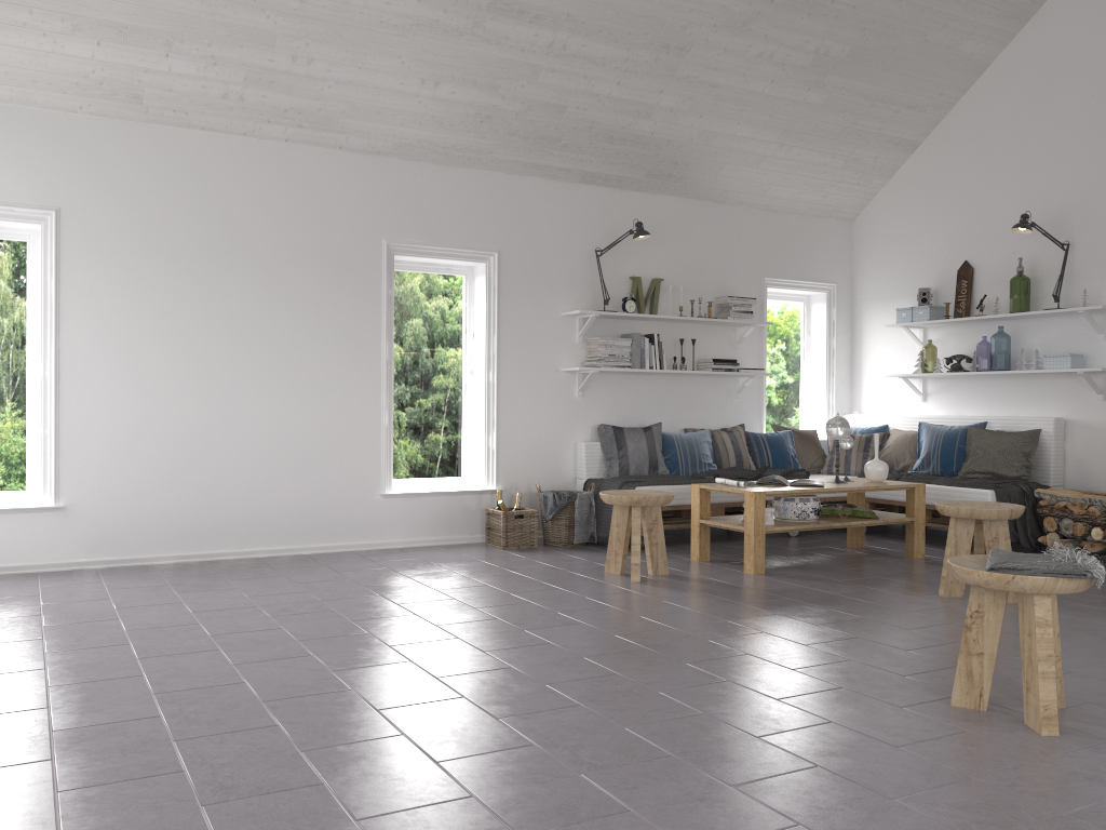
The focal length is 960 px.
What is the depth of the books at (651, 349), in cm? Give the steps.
Edges: (649, 333), (652, 369)
Actual size ≈ 27.8 cm
Size in pixels = √((652 − 649)² + (369 − 333)²) = 36 px
Depth = focal length × actual size ÷ size in pixels = 960 × 27.8 ÷ 36 = 741.3 cm
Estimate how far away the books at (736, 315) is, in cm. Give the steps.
Edges: (714, 315), (753, 315)
Actual size ≈ 31.6 cm
Size in pixels = 753 − 714 = 39 px
Depth = focal length × actual size ÷ size in pixels = 960 × 31.6 ÷ 39 = 777.8 cm
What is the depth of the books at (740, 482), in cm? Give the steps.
Edges: (714, 480), (771, 485)
Actual size ≈ 36.2 cm
Size in pixels = √((771 − 714)² + (485 − 480)²) = 57 px
Depth = focal length × actual size ÷ size in pixels = 960 × 36.2 ÷ 57 = 609.7 cm
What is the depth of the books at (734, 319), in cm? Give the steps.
Edges: (716, 319), (753, 319)
Actual size ≈ 30.4 cm
Size in pixels = 753 − 716 = 37 px
Depth = focal length × actual size ÷ size in pixels = 960 × 30.4 ÷ 37 = 788.8 cm
